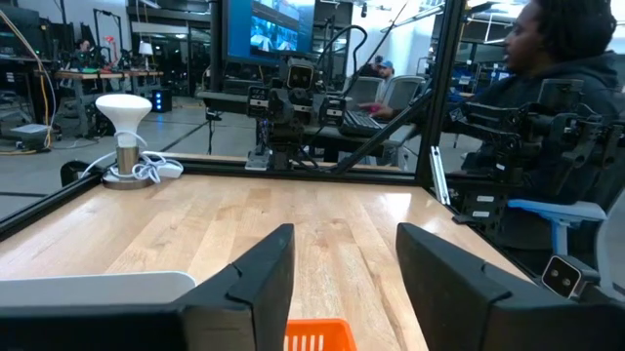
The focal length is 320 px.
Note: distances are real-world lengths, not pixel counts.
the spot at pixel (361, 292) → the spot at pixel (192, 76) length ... 513 cm
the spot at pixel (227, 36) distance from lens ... 106 cm
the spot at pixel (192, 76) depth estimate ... 482 cm
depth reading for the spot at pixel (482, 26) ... 434 cm
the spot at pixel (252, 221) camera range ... 54 cm
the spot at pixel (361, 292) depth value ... 38 cm
